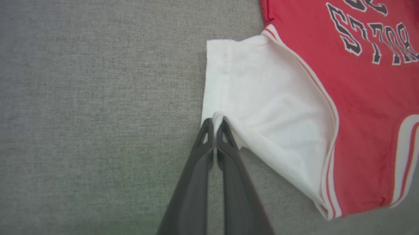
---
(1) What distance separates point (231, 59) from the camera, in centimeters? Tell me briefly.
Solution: Roughly 12.3 cm.
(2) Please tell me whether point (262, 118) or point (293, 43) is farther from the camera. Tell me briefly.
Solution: Point (293, 43).
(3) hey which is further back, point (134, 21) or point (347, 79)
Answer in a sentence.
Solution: I'd go with point (347, 79).
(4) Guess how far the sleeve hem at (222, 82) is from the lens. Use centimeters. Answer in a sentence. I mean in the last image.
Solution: It's about 12.1 cm away.
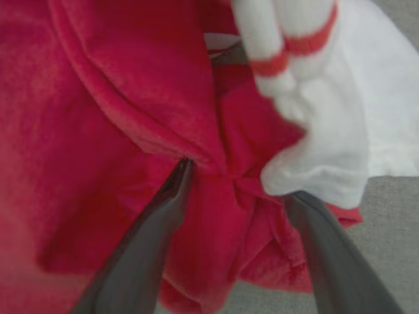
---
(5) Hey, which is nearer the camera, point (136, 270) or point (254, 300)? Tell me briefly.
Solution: Point (136, 270), by the look of it.
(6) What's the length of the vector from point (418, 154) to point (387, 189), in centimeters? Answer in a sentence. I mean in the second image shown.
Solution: They're about 2.5 cm apart.
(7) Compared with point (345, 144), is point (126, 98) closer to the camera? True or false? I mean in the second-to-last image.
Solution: True.
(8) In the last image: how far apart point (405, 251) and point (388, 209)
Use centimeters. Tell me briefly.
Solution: Just about 2.2 cm.
